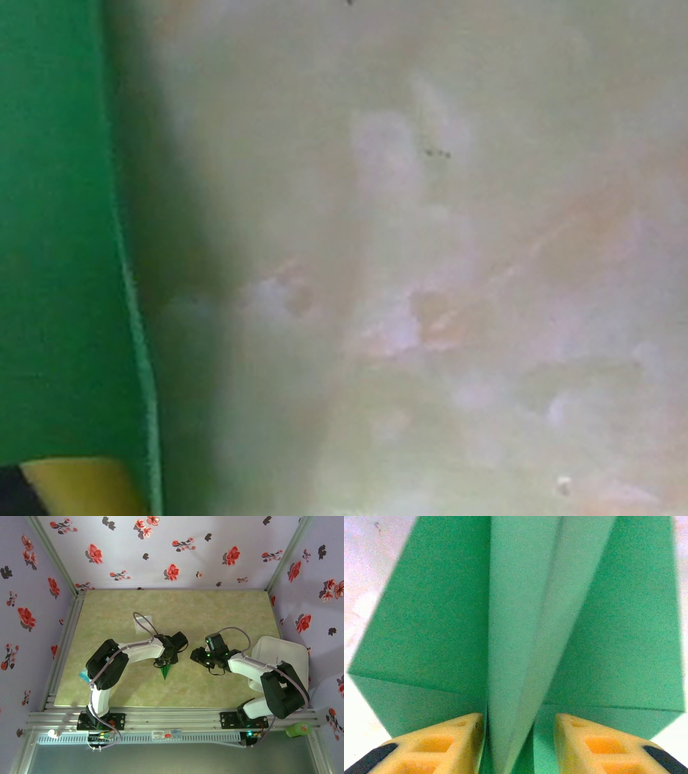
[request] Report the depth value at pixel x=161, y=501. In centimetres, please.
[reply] 21.0
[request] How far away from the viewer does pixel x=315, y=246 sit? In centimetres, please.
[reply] 16.7
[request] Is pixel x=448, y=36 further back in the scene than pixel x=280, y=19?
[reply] No
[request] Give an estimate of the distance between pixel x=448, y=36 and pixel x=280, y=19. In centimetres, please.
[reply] 3.6
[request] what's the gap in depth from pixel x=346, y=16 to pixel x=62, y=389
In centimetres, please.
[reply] 4.4
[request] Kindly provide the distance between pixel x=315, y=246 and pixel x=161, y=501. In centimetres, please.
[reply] 7.5
